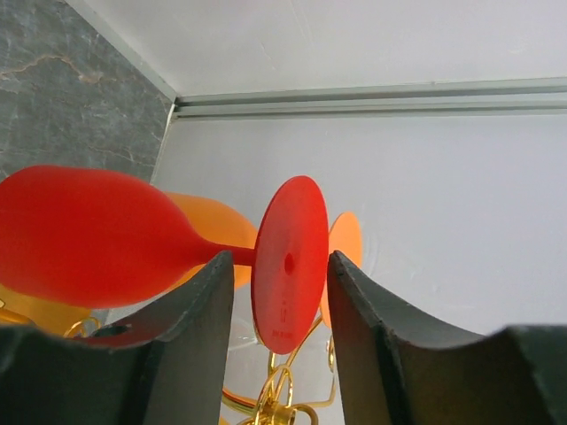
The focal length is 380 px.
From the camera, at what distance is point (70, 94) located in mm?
433

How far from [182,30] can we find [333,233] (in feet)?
1.224

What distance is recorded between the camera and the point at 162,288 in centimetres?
18.4

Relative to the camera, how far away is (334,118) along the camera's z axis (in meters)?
0.539

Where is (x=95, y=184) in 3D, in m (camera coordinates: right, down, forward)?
(-0.097, -0.014, 0.196)

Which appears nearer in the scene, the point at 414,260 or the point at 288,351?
the point at 288,351

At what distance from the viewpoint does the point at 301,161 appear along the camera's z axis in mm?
535

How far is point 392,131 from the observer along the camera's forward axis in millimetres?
501

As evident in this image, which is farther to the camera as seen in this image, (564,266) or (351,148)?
(351,148)

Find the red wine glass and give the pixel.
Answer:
(89,235)

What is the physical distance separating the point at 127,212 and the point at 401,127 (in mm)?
405

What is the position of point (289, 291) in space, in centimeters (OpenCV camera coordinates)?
(0.2, 3.3, 15.9)

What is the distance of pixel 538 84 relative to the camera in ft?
1.410

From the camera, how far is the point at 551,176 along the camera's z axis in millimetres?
416

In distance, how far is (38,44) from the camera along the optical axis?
39.5 cm

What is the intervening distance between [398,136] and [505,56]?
14.3cm

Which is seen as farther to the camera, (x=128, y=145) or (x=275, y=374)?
(x=128, y=145)

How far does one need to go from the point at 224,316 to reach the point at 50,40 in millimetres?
431
